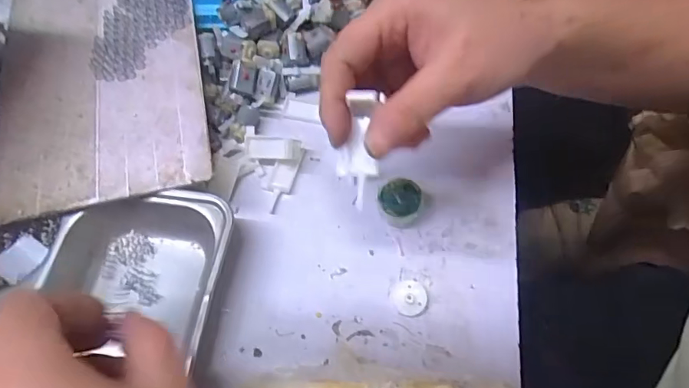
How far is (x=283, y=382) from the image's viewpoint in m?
0.269

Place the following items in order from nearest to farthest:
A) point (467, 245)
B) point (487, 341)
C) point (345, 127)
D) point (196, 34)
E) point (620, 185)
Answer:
point (345, 127), point (487, 341), point (467, 245), point (196, 34), point (620, 185)

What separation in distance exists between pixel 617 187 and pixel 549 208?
1.143 feet

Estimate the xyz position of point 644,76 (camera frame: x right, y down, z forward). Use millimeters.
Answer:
(184, -72, 292)

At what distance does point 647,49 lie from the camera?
27.6 centimetres

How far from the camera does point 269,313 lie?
322 millimetres

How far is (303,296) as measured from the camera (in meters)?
0.327

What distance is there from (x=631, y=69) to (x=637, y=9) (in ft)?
0.110

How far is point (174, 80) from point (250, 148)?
75 millimetres

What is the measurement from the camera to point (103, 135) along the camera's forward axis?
337mm

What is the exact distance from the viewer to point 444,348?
30.8 cm

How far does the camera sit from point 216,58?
15.45 inches

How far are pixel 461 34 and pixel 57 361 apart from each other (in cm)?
20.8

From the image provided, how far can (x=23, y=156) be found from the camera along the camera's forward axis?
327 mm

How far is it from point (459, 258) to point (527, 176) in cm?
67.9

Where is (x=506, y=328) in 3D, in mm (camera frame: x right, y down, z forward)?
(106, 88, 313)

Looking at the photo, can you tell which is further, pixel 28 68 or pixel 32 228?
pixel 28 68

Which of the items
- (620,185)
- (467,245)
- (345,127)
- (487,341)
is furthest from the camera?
(620,185)

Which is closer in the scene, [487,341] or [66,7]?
[487,341]

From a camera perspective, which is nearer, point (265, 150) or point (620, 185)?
point (265, 150)

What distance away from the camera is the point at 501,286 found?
1.071 feet

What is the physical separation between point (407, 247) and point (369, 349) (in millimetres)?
76

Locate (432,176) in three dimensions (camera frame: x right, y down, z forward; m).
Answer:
(0.068, -0.013, 0.369)
